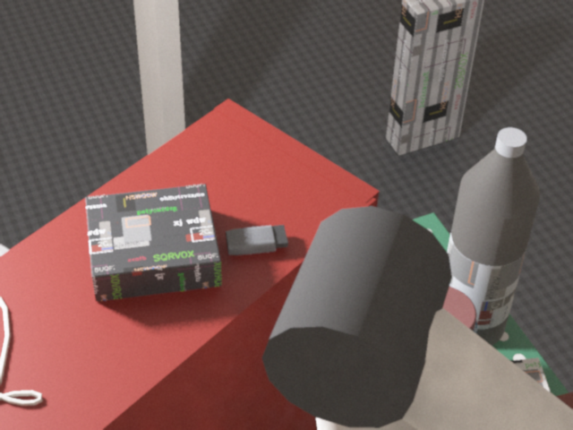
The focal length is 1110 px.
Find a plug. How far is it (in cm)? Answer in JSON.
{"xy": [256, 239], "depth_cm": 79.6}
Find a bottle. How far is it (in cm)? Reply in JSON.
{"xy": [493, 231], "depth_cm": 121.2}
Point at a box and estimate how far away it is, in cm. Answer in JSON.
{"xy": [152, 242], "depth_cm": 76.9}
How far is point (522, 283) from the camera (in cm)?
266.6
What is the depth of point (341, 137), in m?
3.01
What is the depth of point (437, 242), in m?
0.60
